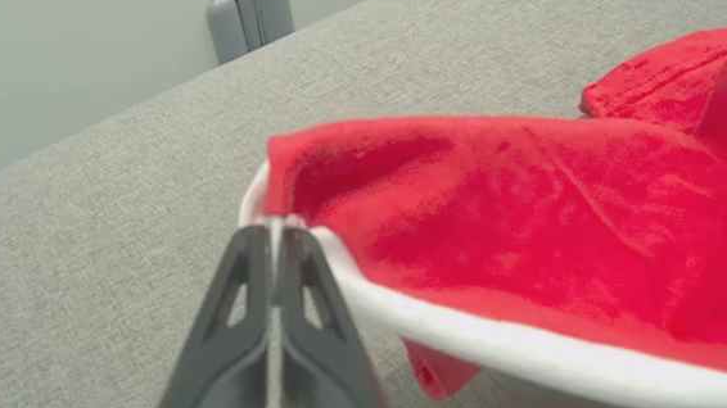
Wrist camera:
### How much depth separates the spot at pixel [316, 359] from the garment at [665, 209]?
A. 6.3 centimeters
B. 11.1 centimeters
C. 3.6 centimeters
D. 19.6 centimeters
B

### Which object has the greater depth, the spot at pixel [680, 48] or the spot at pixel [534, 9]?
A. the spot at pixel [534, 9]
B. the spot at pixel [680, 48]
A

### Can you tell how far the spot at pixel [414, 48] is from the camera?
A. 37.4 centimeters
B. 23.6 centimeters
A

### i need the depth for the spot at pixel [249, 64]
A. 19.9 centimeters
B. 27.9 centimeters
C. 55.1 centimeters
D. 39.2 centimeters
D

### camera to the spot at pixel [221, 213] distance pls
A. 28.0 centimeters
B. 16.2 centimeters
C. 9.4 centimeters
D. 5.4 centimeters
A

